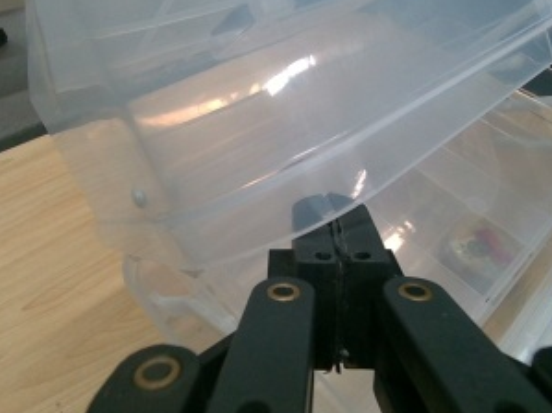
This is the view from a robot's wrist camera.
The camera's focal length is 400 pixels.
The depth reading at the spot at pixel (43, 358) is 28 centimetres.
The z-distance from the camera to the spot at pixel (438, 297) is 7 centimetres.
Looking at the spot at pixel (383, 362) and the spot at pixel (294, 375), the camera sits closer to the spot at pixel (294, 375).
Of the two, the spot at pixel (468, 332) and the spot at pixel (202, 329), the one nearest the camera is the spot at pixel (468, 332).
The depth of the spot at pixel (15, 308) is 30 centimetres.
